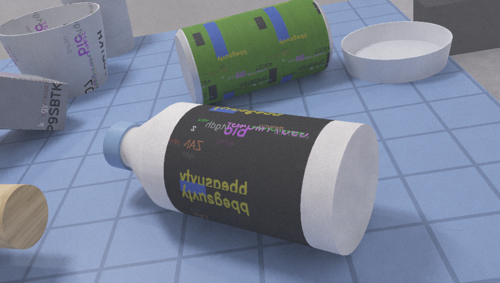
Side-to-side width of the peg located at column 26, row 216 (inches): 1.3 in
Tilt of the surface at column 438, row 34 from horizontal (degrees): 81 deg
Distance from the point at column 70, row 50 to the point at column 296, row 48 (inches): 8.5 in
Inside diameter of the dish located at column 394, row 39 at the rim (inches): 3.5 in
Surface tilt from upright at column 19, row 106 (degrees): 0 deg
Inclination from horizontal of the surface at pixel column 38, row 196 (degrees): 90 deg
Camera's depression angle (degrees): 30 deg
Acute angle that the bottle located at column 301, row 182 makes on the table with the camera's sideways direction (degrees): 31 deg
